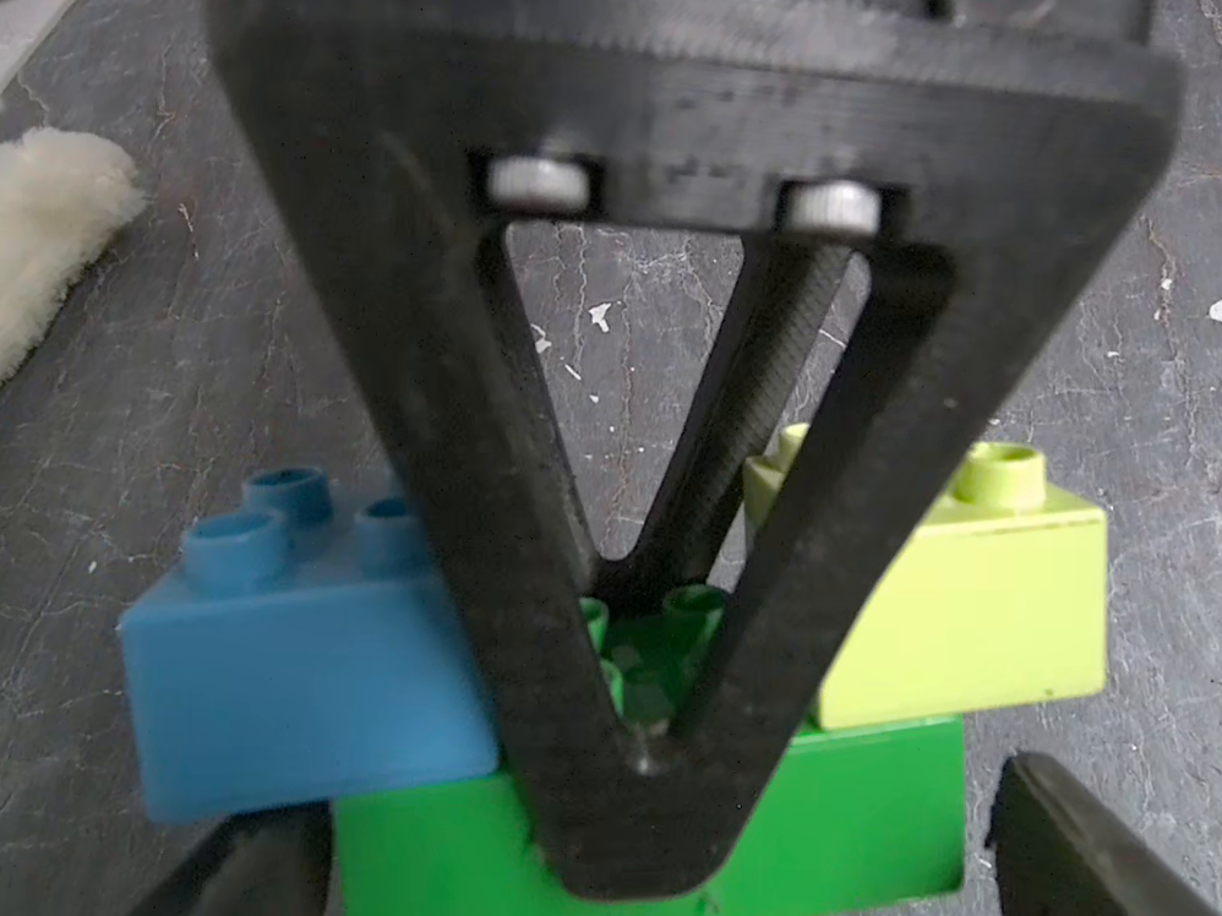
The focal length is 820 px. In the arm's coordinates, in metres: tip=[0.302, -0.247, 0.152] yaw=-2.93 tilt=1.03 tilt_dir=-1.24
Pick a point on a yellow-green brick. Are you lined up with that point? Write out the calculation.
Yellow-green brick: pixel (976, 631)
Spot straight below the gripper: (660, 816)
Offset right in the picture: about 0.036 m
Offset up in the picture: about 0.016 m
Picture right, in the arm's axes = (cos(yaw), sin(yaw)) = (cos(-2.93), sin(-2.93)) = (-0.978, -0.210)
Picture up, in the arm's axes = (-sin(yaw), cos(yaw)) = (0.210, -0.978)
Move = offset right * picture right + offset up * picture up = 0.036 * (-0.978, -0.210) + 0.016 * (0.210, -0.978) = (-0.032, -0.023) m
New position = tip + move = (0.302, -0.247) + (-0.032, -0.023) = (0.270, -0.270) m
Distance to move = sqrt((-0.032)^2 + (-0.023)^2) = 0.039 m
Lined up (within 0.02 m)? 0.039 >= 0.02, so no
